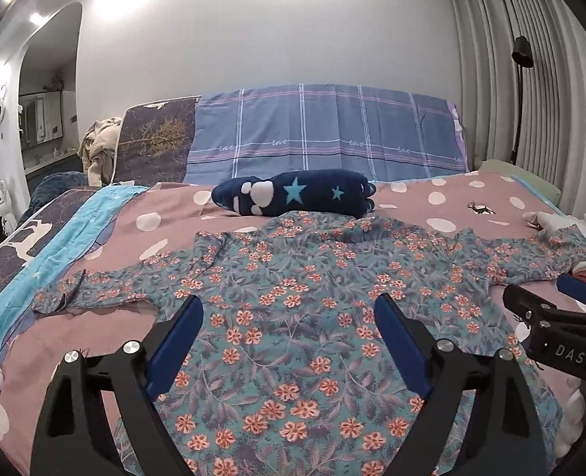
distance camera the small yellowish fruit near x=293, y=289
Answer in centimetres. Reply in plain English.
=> No small yellowish fruit in view, so I can't say.
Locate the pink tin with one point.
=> No pink tin in view, so I can't say.
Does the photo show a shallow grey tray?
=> No
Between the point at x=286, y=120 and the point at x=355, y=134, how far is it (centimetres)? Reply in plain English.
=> My estimate is 33.0 cm.
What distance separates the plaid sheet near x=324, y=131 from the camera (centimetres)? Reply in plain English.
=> That's 103.0 cm.
